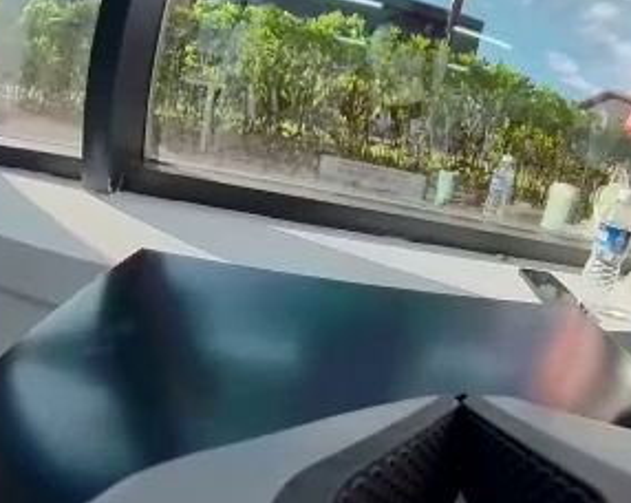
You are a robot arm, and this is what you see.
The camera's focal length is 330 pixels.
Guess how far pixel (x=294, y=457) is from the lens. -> 0.078m, roughly.
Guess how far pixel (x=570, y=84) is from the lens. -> 0.594m, roughly.
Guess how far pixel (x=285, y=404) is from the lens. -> 0.170m, roughly.
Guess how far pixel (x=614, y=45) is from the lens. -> 0.526m, roughly.
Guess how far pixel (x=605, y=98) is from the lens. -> 0.582m, roughly.
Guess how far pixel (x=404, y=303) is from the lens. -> 0.267m, roughly.
